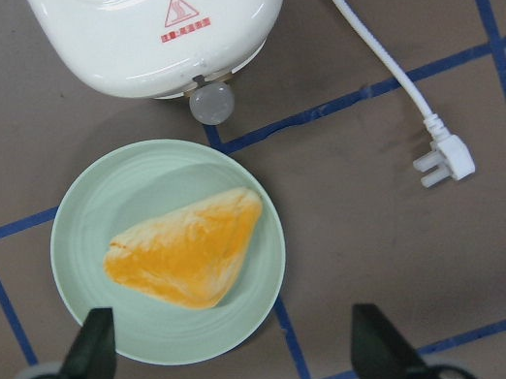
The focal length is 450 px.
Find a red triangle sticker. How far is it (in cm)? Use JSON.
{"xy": [179, 11], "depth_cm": 21.8}
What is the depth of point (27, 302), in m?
0.420
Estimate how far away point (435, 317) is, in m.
0.397
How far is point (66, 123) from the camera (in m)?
0.391
